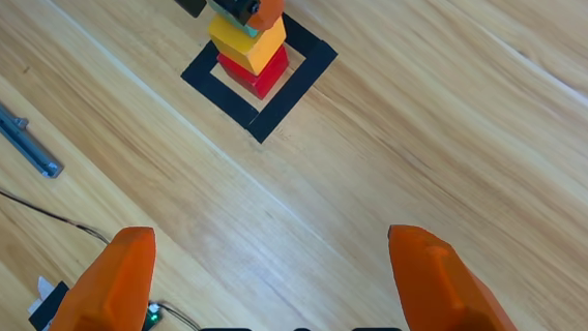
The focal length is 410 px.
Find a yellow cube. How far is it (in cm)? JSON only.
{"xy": [251, 53], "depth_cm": 28.8}
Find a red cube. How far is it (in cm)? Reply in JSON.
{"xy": [262, 84], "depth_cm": 33.8}
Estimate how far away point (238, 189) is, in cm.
36.7
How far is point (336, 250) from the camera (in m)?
0.350
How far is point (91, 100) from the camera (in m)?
0.396
